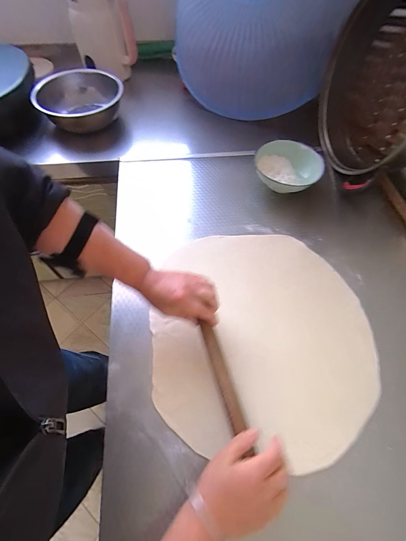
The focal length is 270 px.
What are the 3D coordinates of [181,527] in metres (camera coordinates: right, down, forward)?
(-0.023, 0.272, 0.283)

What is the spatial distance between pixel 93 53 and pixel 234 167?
608mm

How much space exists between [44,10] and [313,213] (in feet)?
3.422

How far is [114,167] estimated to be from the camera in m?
0.707

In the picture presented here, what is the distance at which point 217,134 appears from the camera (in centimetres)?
83.4

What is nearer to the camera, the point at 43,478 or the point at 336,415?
the point at 43,478

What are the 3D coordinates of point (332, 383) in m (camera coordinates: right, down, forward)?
(0.218, 0.190, 0.453)

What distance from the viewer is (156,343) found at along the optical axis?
0.463m

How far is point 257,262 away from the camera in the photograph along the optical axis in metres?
0.545

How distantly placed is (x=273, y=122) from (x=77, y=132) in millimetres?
545

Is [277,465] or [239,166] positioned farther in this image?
[239,166]

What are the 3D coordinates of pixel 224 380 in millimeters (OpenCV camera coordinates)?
(31, 164, 399)

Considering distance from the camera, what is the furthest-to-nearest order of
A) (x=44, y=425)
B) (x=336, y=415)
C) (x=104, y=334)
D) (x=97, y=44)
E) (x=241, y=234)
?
(x=104, y=334) → (x=97, y=44) → (x=241, y=234) → (x=336, y=415) → (x=44, y=425)

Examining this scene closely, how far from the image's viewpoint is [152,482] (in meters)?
0.375

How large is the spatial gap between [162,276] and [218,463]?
0.255 meters

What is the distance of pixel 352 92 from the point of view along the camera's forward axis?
753mm

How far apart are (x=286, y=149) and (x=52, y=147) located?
0.642 metres

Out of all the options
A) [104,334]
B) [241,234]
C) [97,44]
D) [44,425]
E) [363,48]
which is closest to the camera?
[44,425]

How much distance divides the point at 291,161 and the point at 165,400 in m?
0.584

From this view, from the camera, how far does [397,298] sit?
69.8 cm

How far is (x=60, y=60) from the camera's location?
0.915 m

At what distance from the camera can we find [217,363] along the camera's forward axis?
1.329 feet

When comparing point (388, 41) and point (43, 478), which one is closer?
point (43, 478)
